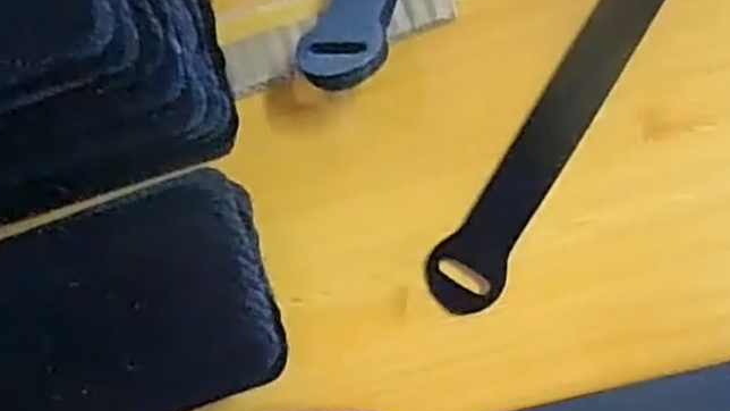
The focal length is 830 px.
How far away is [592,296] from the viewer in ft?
0.868

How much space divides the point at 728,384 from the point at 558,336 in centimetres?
5.6

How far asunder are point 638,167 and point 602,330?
0.056m

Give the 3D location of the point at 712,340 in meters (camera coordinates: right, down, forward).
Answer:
(0.111, 0.043, 0.250)

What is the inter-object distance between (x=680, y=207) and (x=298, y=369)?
13.9cm

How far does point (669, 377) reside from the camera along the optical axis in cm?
25.3

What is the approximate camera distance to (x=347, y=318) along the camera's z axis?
0.290m

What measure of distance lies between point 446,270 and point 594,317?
0.173ft

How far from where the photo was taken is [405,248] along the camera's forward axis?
293 millimetres

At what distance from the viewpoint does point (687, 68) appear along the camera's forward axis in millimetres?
271

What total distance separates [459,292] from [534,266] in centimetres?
2.7

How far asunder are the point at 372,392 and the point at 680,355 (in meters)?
0.102

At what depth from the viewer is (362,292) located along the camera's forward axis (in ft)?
0.957

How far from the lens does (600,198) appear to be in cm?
27.1

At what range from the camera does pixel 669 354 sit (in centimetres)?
25.3

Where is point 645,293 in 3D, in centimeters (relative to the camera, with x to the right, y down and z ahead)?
(9.1, 2.9, 25.9)

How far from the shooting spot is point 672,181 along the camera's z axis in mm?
265

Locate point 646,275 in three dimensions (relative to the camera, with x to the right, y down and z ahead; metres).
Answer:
(0.092, 0.023, 0.260)
